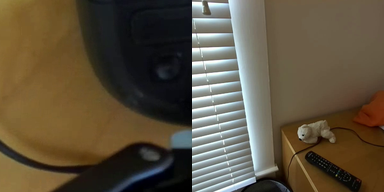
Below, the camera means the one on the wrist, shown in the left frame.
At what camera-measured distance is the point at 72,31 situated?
19.5 centimetres

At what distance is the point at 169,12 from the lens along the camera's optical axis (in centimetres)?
14.3

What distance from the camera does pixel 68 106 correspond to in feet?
0.666

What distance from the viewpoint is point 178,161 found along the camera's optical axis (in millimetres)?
127

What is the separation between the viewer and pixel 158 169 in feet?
0.384

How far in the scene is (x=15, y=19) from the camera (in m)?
0.192

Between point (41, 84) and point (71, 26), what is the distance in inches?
1.08

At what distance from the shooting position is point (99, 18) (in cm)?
14.5

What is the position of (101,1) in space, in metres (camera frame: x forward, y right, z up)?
(0.142, 0.002, 0.029)

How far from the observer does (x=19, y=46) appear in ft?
0.640

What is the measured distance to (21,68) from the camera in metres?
0.197

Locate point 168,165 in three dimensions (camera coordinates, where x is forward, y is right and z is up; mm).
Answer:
(121, 19, -18)

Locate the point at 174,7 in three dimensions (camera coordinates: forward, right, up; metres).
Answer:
(0.143, 0.024, 0.028)
